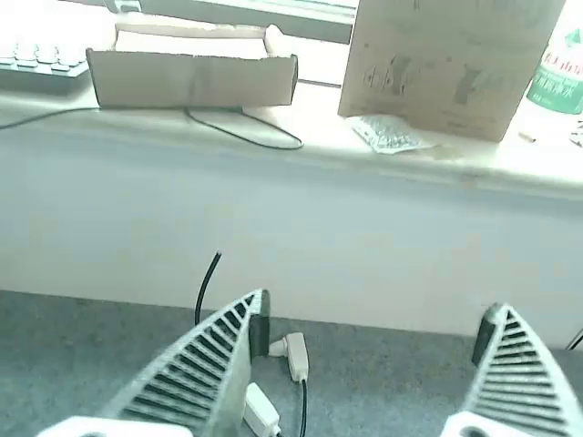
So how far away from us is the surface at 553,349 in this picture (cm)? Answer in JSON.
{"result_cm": 56.6}
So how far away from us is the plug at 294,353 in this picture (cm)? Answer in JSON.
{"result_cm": 47.2}
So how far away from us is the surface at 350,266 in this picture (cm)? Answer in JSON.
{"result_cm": 49.8}
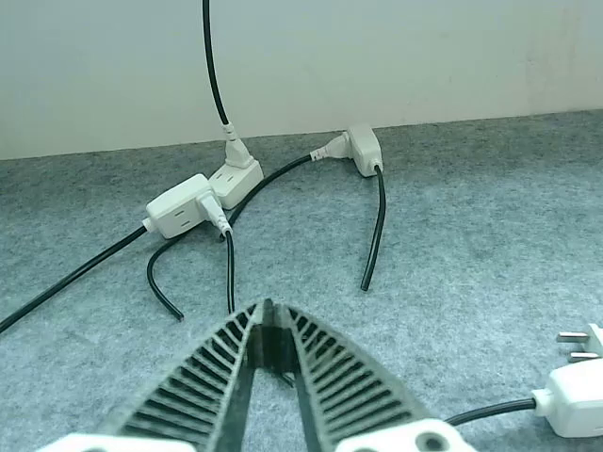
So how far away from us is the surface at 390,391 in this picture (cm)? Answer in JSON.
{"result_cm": 8.9}
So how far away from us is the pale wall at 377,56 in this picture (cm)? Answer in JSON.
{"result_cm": 39.2}
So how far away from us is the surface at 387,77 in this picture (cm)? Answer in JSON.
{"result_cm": 40.3}
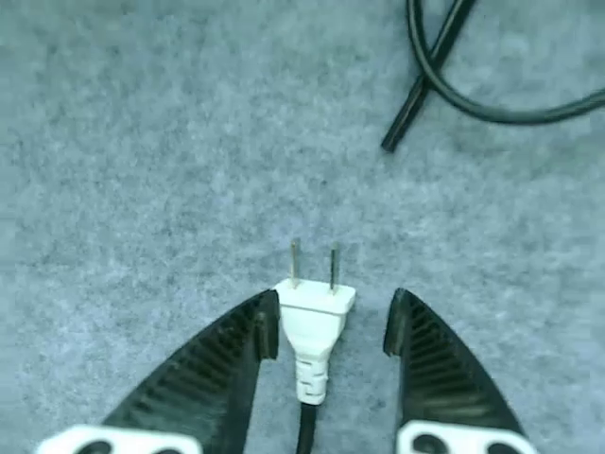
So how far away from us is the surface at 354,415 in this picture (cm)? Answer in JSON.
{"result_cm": 14.1}
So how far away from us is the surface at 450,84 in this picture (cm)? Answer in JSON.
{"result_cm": 11.5}
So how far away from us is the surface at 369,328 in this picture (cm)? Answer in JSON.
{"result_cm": 13.4}
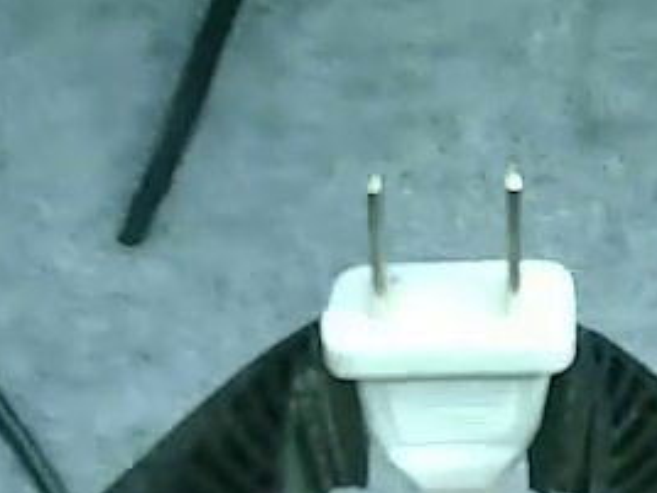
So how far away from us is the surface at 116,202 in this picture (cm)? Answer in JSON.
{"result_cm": 20.7}
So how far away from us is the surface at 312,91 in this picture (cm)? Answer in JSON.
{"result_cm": 20.5}
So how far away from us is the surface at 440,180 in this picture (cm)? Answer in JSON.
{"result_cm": 20.5}
